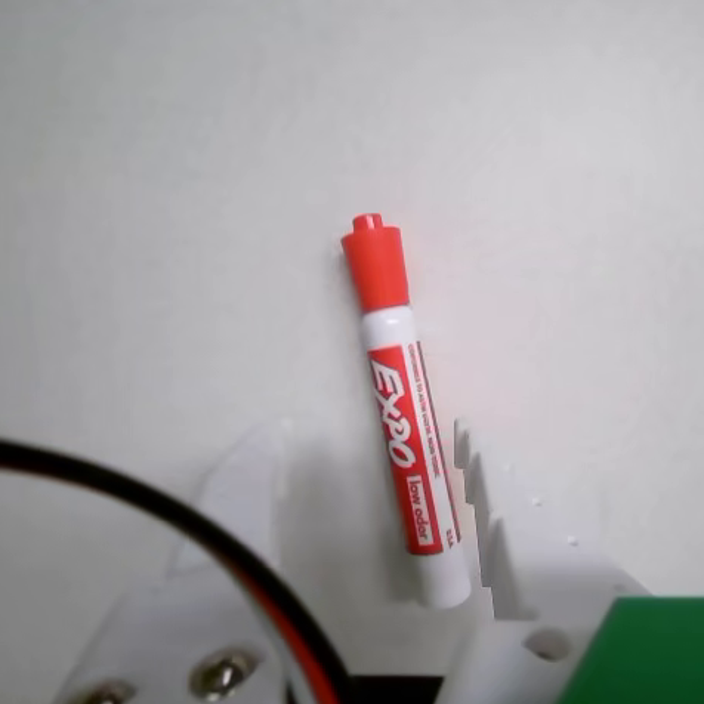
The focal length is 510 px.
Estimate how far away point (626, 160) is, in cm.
15.6
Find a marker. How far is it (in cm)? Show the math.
Pixel: (371, 247)
Opposite edges: (366, 215), (445, 607)
Size in the image = √((445 − 366)² + (607 − 215)²) = 400 px
Real size ≈ 12.0 cm
Depth = focal length × real size / size in the image = 510 × 12.0 / 400 = 15.3 cm
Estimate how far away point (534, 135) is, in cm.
15.8
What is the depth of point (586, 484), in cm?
17.0
